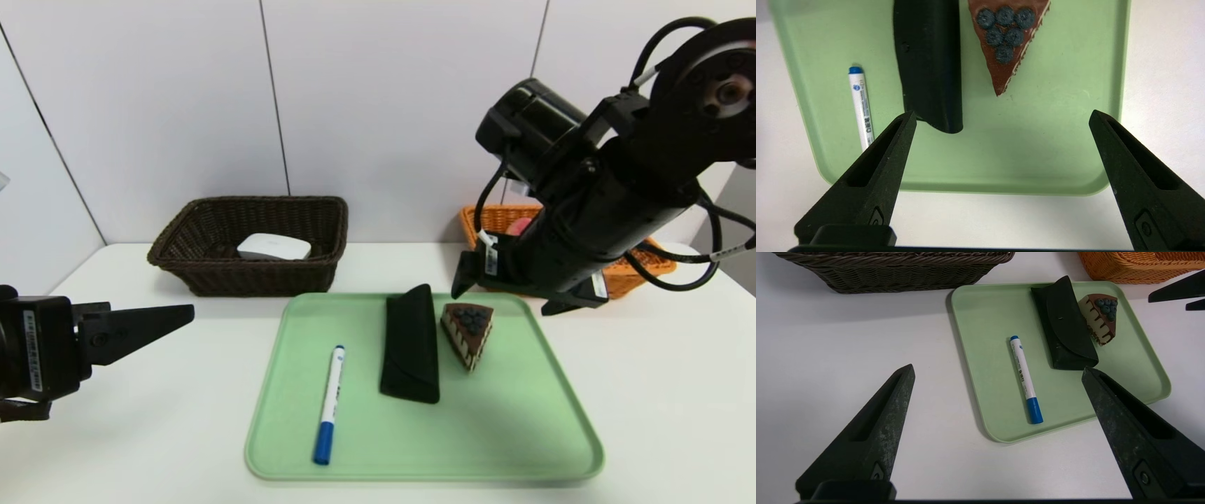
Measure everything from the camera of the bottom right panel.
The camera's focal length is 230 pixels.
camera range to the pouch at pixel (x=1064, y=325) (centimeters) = 37.8
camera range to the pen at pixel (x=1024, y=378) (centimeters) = 34.6
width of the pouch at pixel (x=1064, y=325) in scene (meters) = 0.073
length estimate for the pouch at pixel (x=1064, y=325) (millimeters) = 164
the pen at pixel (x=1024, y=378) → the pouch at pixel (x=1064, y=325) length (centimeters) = 11.9
